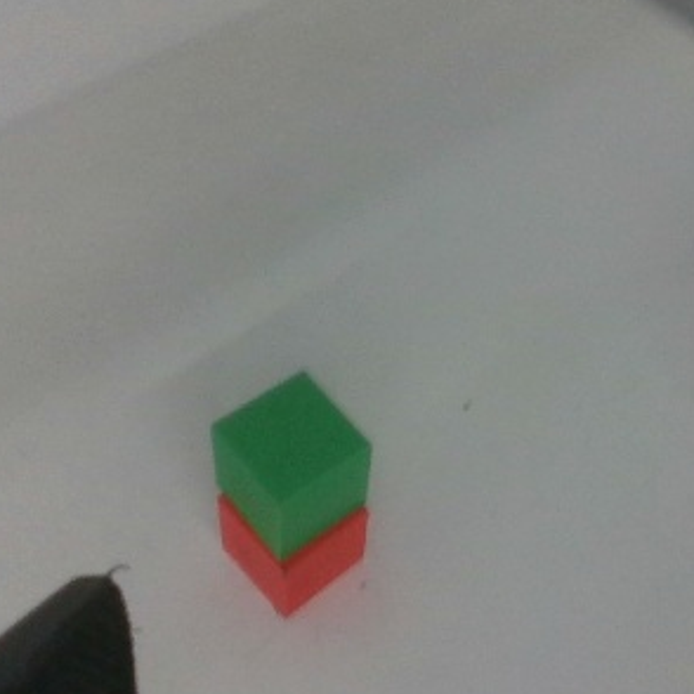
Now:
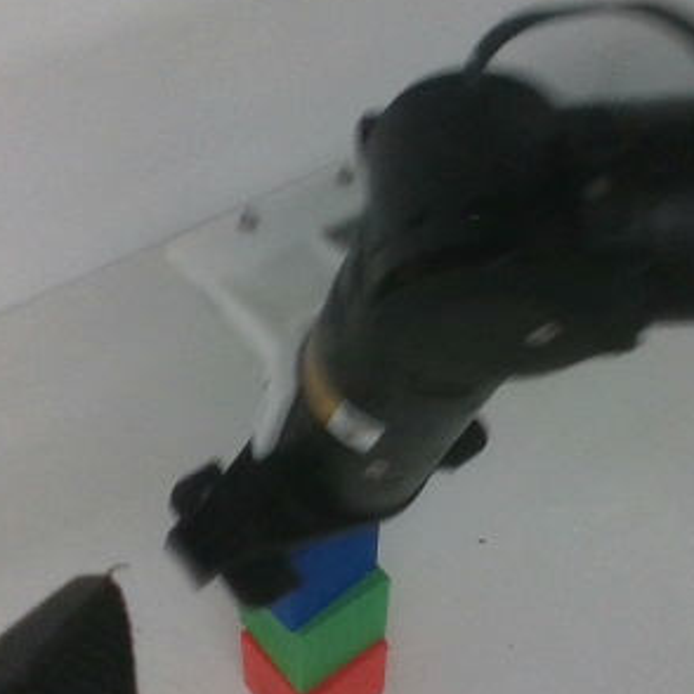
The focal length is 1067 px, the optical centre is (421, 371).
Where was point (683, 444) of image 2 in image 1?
[679, 311]
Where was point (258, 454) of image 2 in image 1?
moved
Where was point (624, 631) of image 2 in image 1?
[610, 500]
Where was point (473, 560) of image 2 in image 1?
[458, 426]
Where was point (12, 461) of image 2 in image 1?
out of view
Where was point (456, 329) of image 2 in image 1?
moved
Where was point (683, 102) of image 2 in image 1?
moved
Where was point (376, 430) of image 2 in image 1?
moved
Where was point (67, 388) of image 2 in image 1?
[33, 238]
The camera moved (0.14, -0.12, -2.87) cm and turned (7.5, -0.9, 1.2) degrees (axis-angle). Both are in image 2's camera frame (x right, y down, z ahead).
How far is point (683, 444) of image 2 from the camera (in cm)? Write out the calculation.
In image 1: (679, 311)
Lens distortion: small
Without the rotation = (679, 311) rotated by (-7.5, 0.9, -1.2) degrees = (697, 445)
Parallax in x = 697 - 683 = 14 px
Pixels from centre = 697 - 421 = 276 px
Depth = (focal length * move right - pixels from centre * move ahead) / parallax = (1067 * 0.14 - 276 * (-2.87)) / 14 = (149.38 - (-792.12)) / 14 = 941.5 / 14 = 67.2 cm
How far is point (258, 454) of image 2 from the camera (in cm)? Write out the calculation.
In image 1: it moved, so can't triangulate
Depth ≈ 35.8 cm
